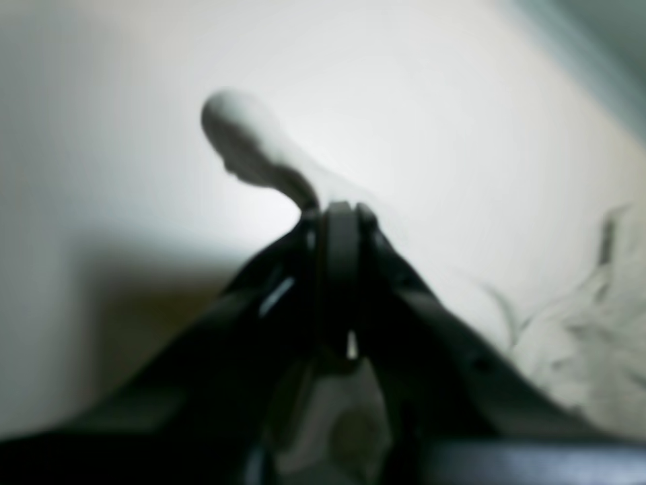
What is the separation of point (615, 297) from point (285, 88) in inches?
16.01

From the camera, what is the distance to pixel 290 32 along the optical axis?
1.104 feet

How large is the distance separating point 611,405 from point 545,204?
20.8 centimetres

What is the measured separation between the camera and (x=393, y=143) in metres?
0.34

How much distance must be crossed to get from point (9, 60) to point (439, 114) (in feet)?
1.16

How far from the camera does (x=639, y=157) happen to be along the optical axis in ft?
1.66

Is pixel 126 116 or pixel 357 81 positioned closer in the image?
pixel 126 116

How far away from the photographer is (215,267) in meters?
0.25

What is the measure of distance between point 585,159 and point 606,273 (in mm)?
151

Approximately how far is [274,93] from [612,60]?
1.810 ft

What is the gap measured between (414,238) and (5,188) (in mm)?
283

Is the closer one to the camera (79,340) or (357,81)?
(79,340)

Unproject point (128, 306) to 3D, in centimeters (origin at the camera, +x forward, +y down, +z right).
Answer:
(22.1, 3.8, -11.6)

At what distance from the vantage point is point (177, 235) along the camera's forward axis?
0.24 meters

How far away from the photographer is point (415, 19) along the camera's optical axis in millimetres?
413

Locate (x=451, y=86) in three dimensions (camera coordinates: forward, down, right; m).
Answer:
(0.400, -0.171, 0.141)

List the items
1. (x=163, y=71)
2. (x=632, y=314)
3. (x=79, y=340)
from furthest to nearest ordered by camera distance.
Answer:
(x=632, y=314) → (x=163, y=71) → (x=79, y=340)

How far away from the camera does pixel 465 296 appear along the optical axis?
12.37 inches

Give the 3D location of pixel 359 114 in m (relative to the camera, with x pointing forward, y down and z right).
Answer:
(0.337, -0.117, 0.033)

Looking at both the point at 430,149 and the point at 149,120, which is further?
the point at 430,149

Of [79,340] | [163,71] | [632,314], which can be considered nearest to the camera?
[79,340]

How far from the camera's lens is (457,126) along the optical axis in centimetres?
38.3

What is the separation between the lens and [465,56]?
0.43 m
